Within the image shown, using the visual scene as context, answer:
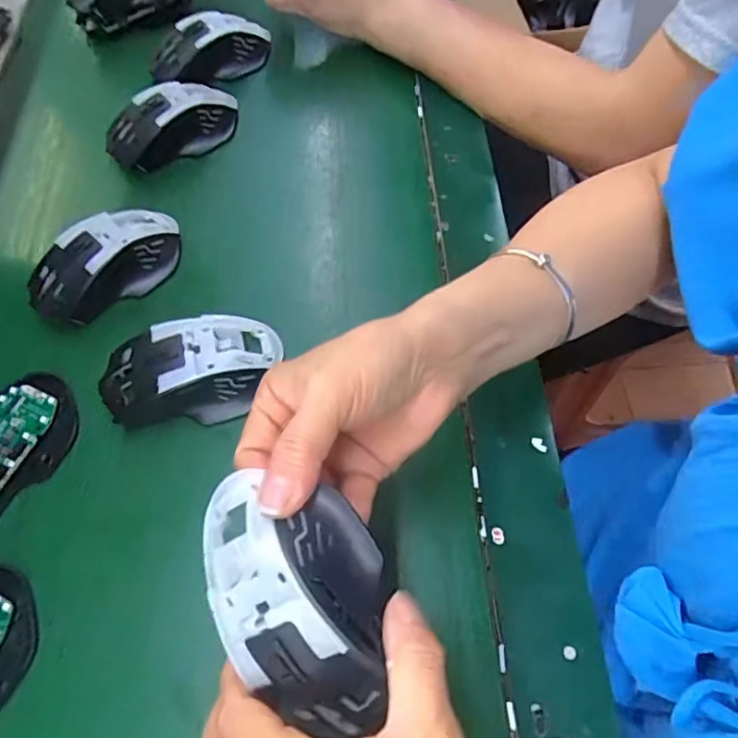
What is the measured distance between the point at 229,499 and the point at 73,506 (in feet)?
0.537

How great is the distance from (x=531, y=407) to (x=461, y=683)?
16.1cm

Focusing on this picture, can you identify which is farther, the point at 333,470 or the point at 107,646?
the point at 107,646

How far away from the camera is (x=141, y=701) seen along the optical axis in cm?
30.5

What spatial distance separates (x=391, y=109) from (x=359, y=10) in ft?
0.280

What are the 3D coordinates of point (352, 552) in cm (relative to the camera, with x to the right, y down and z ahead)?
(-0.6, 7.3, 23.4)

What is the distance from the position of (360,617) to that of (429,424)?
0.305ft

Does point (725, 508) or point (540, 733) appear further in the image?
point (540, 733)

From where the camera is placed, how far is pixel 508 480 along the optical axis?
1.147 feet

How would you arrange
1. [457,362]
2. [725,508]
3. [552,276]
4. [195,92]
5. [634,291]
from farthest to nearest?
[195,92]
[634,291]
[552,276]
[457,362]
[725,508]

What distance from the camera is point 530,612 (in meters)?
0.316

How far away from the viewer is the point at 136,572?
0.337 m

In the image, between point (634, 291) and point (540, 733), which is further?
point (634, 291)

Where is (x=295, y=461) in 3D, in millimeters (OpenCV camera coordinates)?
(-29, 36, 231)

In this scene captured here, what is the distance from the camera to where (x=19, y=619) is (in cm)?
32.7

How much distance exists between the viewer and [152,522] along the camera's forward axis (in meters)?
0.350

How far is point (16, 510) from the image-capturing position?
0.358 m

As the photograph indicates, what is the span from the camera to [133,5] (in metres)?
0.582

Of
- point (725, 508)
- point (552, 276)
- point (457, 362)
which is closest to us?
point (725, 508)

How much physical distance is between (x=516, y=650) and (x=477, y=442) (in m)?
0.116

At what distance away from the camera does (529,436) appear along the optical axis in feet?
1.190

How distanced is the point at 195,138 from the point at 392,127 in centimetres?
18.2

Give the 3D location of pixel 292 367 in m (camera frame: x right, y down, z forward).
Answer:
(-0.036, -0.001, 0.275)
